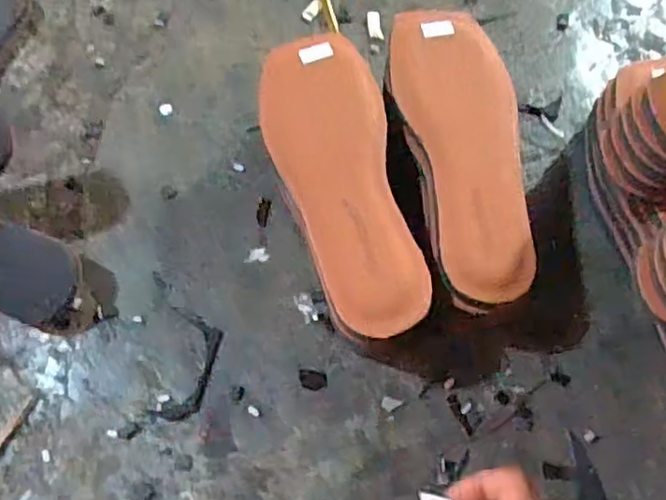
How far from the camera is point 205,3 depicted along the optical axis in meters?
0.622

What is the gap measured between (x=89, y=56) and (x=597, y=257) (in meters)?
0.483

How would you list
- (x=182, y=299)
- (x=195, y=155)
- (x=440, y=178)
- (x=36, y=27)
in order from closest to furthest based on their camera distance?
(x=440, y=178) → (x=182, y=299) → (x=195, y=155) → (x=36, y=27)

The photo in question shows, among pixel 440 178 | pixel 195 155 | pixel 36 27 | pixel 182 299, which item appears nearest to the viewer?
pixel 440 178

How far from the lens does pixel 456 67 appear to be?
48.2 cm

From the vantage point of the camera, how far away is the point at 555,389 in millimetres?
477

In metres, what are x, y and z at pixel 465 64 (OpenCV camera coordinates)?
(0.099, -0.139, 0.484)

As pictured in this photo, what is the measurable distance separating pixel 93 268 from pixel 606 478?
412 millimetres

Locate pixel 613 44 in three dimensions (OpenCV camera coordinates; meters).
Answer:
(0.266, -0.195, 0.612)

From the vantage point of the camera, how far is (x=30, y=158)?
1.819 feet

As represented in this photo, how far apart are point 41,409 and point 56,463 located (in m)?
0.041

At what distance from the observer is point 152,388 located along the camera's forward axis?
1.559 ft

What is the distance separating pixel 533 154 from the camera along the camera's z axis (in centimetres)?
55.8

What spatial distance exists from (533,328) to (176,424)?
274 mm

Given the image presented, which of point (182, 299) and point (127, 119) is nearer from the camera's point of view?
point (182, 299)

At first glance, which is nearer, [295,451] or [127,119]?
[295,451]

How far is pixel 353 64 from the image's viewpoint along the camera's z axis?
486mm

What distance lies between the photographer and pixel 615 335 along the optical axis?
48.8 cm

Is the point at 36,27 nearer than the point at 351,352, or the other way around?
the point at 351,352

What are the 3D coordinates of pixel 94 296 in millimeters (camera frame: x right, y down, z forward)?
(-183, 35, 502)

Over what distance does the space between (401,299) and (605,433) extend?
190 mm

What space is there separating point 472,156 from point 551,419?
0.199 meters

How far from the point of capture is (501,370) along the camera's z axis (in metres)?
0.483
